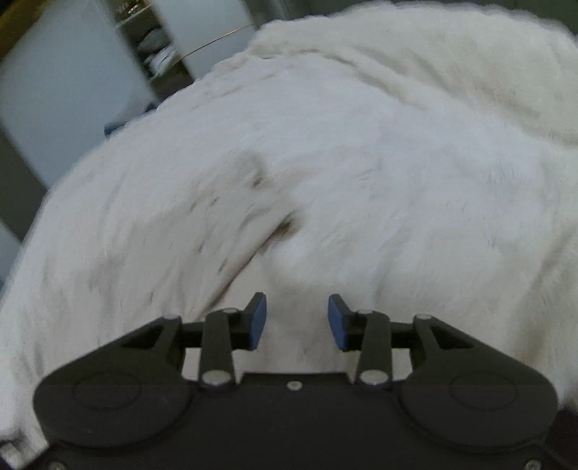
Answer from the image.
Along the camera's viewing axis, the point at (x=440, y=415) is 4.1 cm out.
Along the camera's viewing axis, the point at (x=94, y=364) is 5.1 cm out.
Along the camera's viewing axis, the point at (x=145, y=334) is 7.6 cm out.
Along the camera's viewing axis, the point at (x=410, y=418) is 4.2 cm out.
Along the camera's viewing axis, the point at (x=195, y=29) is 133.5 cm out.
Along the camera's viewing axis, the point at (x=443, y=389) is 4.8 cm out.
